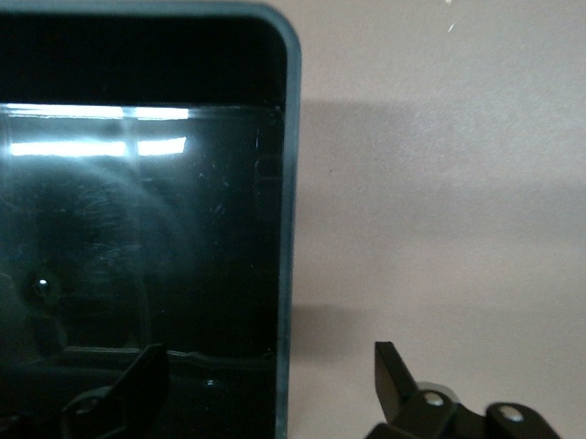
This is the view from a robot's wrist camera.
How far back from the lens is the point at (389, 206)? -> about 20.1 centimeters
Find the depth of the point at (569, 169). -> about 19.0 centimeters
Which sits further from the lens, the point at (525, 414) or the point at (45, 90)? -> the point at (45, 90)
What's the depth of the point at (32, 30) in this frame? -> about 11.3 centimeters
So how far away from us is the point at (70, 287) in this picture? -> about 22.2 centimeters
